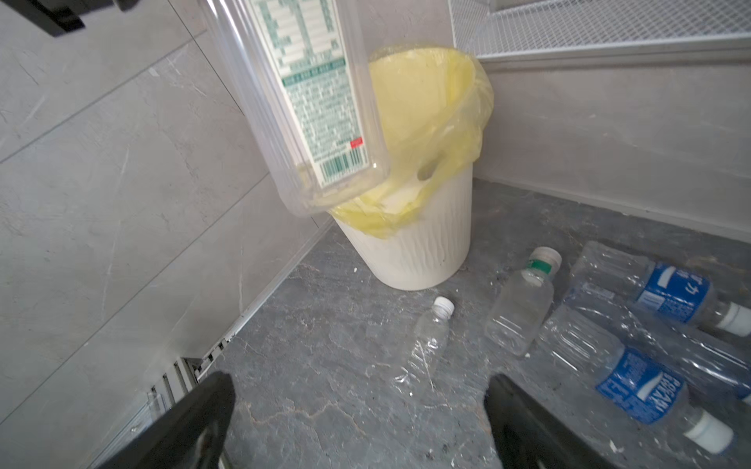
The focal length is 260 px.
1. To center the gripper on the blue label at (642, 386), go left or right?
right
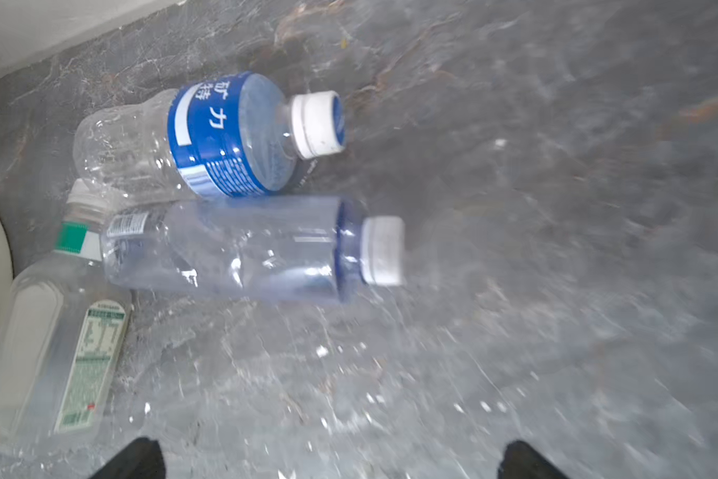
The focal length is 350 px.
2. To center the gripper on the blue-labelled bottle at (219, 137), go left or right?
left
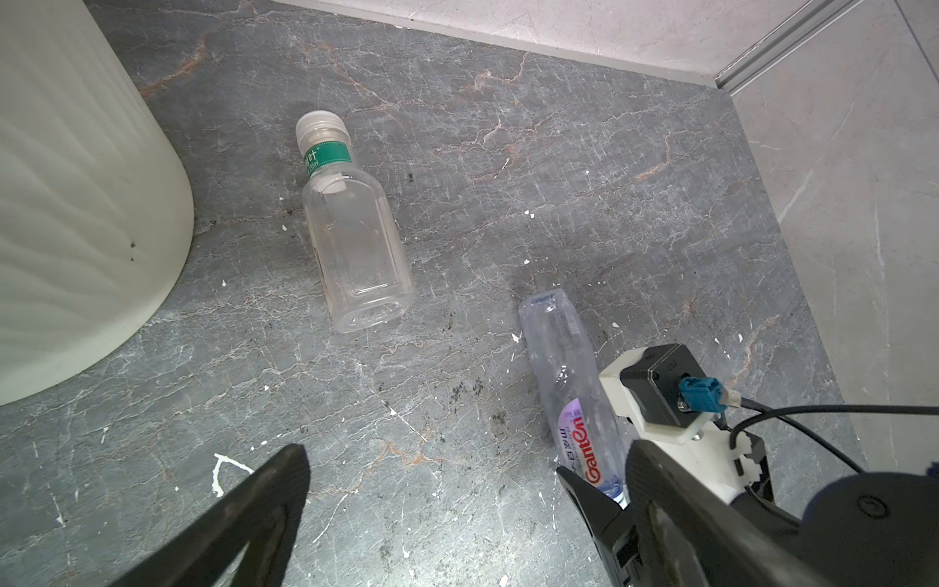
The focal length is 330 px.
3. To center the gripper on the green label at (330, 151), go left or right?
left
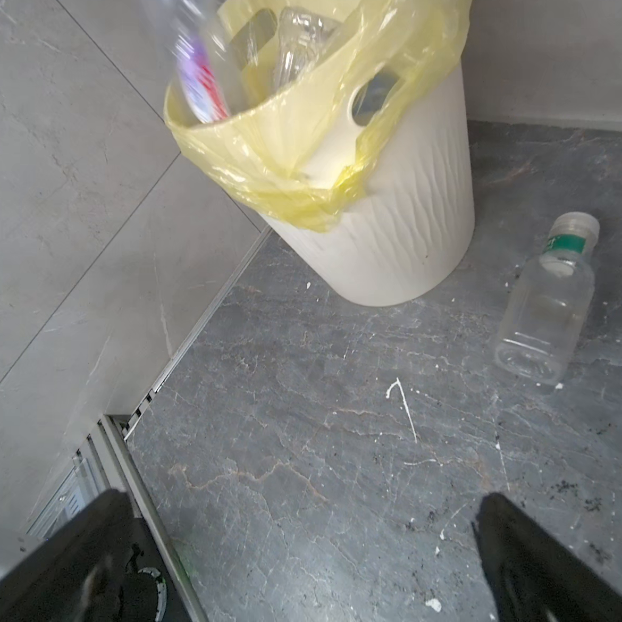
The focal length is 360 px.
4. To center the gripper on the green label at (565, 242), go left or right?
right
